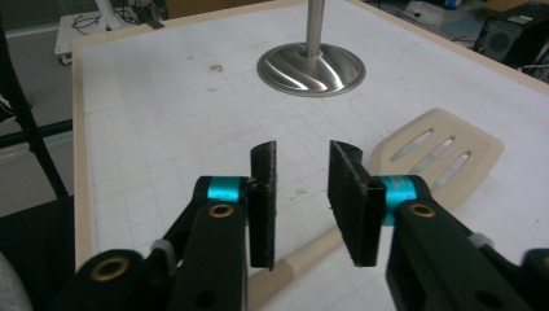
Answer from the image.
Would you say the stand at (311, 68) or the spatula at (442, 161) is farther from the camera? The stand is deeper.
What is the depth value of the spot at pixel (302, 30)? I'd estimate 48.2cm.
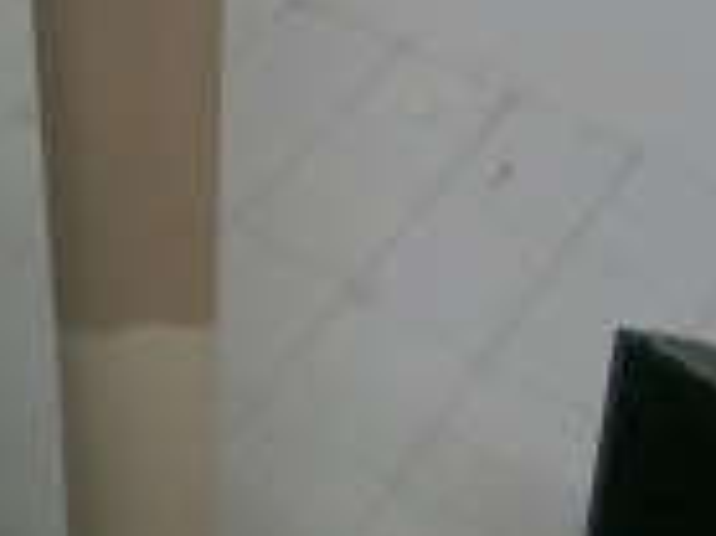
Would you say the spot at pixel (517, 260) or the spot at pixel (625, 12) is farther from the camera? The spot at pixel (625, 12) is deeper.
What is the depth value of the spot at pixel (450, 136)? I'd estimate 17.7cm.
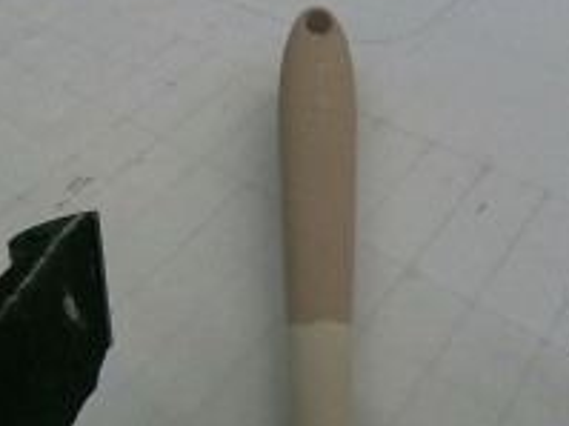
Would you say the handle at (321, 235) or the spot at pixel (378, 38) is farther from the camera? The spot at pixel (378, 38) is deeper.
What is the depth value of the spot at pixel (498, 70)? I'd estimate 22.7cm.
